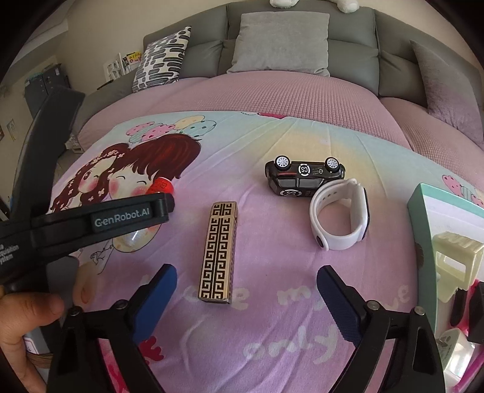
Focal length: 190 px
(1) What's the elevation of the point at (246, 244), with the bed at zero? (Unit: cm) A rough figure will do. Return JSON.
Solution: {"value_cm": 0}
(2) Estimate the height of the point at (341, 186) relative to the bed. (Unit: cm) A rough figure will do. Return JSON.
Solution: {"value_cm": 2}
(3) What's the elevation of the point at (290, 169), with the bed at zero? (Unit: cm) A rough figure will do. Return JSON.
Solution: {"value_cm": 3}
